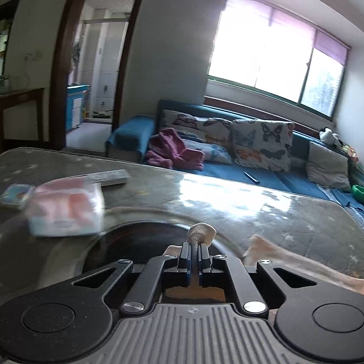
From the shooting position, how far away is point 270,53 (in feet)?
7.30

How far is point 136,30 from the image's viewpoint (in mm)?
1539

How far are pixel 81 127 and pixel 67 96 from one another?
112.4 cm

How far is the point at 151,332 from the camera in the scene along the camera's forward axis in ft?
0.15

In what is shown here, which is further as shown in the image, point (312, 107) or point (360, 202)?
point (312, 107)

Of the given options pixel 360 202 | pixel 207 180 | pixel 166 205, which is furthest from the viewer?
pixel 360 202

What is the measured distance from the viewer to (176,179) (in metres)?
0.53

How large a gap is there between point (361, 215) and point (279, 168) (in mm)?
898

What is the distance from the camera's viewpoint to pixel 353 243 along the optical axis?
39.5 cm

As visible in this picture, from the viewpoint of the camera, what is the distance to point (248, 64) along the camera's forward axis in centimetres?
233.2

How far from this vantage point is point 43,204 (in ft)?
0.85

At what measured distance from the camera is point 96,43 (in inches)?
123.41

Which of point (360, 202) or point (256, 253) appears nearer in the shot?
point (256, 253)

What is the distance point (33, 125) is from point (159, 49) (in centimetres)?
157.1

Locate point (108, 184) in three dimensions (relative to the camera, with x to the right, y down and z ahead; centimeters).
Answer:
(-16.3, 0.3, 44.2)

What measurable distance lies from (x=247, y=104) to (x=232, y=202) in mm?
2314

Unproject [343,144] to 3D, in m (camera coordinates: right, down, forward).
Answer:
(2.054, -0.540, 2.049)
